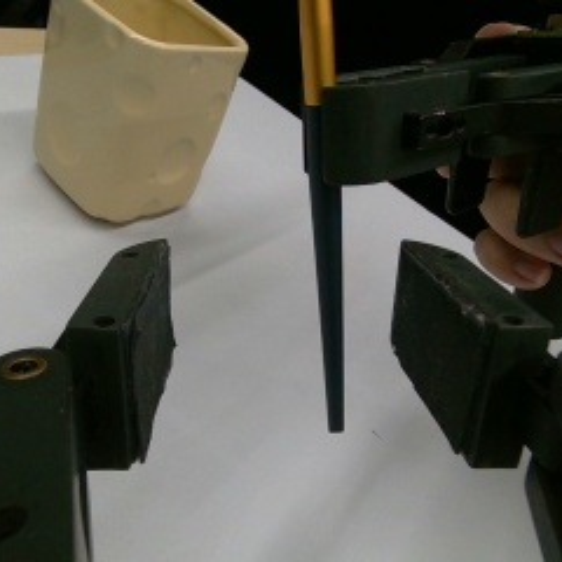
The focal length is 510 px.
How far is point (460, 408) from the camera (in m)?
0.085
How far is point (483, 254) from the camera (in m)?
0.204
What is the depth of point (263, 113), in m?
0.500
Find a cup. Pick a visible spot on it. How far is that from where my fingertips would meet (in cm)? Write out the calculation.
Where the fingertips would meet: at (294, 314), depth ~ 11.4 cm
Cup: at (146, 57), depth ~ 22.6 cm
Forward = object depth - fingertip depth = 22.6 - 11.4 = 11.2 cm
Right of the fingertips ~ -5.6 cm
Down from the fingertips ~ -10.8 cm
Straight-line distance = sqrt(forward**2 + right**2 + down**2) = sqrt(11.2**2 + (-5.6)**2 + (-10.8)**2) = 16.5 cm
